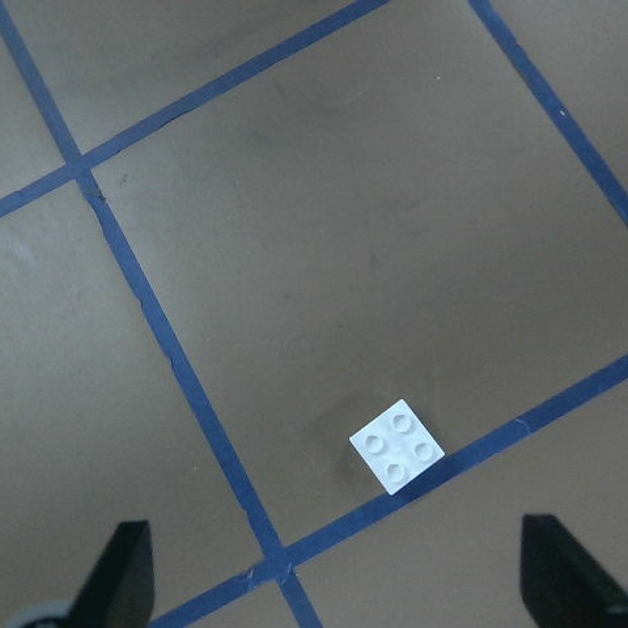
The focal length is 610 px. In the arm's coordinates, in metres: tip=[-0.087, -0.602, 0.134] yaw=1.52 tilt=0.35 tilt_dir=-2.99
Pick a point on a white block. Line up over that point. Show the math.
White block: pixel (394, 444)
Where the gripper would land: (336, 496)
Offset right in the picture ≈ 0.028 m
Offset up in the picture ≈ 0.024 m
Picture right, in the arm's axes = (cos(yaw), sin(yaw)) = (cos(1.52), sin(1.52)) = (0.051, 0.999)
Picture up, in the arm's axes = (-sin(yaw), cos(yaw)) = (-0.999, 0.051)
Move = offset right × picture right + offset up × picture up = 0.028 × (0.051, 0.999) + 0.024 × (-0.999, 0.051) = (-0.023, 0.029) m
Target = tip + move = (-0.087, -0.602) + (-0.023, 0.029) = (-0.110, -0.573) m
Distance to move = √((-0.023)² + 0.029²) = 0.037 m
Lined up to begin with (within 0.02 m)? 0.037 ≥ 0.02, so no
